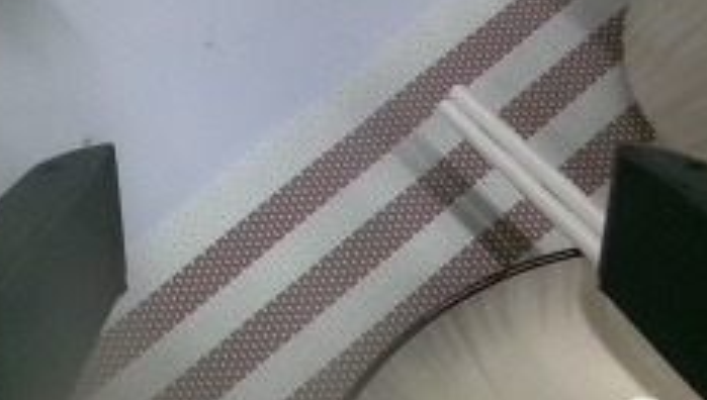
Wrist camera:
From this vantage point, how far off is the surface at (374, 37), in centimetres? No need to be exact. Maybe 20 centimetres.
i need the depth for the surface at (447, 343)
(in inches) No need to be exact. That's 6 inches.
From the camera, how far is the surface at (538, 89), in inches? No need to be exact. I'd estimate 8 inches.
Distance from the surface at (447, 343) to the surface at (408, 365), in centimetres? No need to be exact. About 1 centimetre.
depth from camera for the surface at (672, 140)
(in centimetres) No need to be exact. It's roughly 18 centimetres from the lens.
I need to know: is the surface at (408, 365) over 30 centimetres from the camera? no
